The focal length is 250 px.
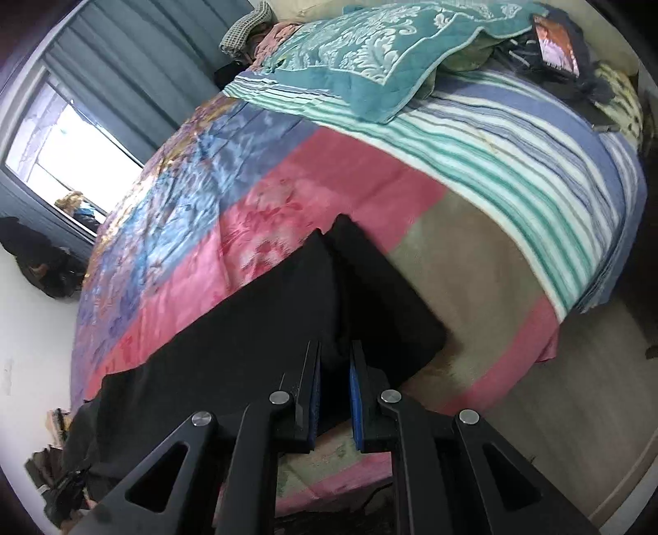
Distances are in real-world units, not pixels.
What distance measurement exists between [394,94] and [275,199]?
8.00 inches

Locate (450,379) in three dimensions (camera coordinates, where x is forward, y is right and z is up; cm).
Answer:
(14.0, 7.5, -6.2)

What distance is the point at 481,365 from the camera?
0.137 metres

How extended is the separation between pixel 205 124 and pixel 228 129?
390mm

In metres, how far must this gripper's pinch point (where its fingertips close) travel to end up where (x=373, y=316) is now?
0.042

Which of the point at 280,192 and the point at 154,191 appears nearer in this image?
the point at 280,192

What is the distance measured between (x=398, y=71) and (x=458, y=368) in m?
0.328

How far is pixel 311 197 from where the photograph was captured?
0.839 ft

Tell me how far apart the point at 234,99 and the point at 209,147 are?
0.418 m

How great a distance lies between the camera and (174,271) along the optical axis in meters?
0.355

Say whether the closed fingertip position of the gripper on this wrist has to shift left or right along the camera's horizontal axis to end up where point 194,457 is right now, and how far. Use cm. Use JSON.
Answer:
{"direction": "left", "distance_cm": 3.7}

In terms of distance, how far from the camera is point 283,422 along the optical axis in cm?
6.7

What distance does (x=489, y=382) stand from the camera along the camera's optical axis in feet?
0.440

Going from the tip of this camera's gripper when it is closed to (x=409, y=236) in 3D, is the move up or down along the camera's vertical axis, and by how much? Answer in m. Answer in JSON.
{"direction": "up", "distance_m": 0.070}

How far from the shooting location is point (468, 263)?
0.498ft

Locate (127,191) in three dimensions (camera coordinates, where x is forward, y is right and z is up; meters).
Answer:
(1.143, -1.315, 0.585)

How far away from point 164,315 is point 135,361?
0.104m

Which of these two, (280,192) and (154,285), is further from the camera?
(154,285)

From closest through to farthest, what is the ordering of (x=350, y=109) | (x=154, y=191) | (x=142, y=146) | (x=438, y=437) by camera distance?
1. (x=438, y=437)
2. (x=350, y=109)
3. (x=154, y=191)
4. (x=142, y=146)

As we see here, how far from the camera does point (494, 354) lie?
136 mm

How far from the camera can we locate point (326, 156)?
28.2 cm

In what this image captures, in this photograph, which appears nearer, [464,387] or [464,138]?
[464,387]

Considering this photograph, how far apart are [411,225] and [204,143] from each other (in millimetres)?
770

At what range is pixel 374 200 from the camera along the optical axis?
0.211 metres

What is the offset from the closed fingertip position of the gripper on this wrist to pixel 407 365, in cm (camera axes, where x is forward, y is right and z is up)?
(1.6, 4.5, -1.4)

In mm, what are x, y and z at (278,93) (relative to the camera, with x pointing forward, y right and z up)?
(527, -146, 507)

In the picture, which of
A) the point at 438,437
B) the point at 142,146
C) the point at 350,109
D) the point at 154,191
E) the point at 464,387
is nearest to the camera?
the point at 438,437
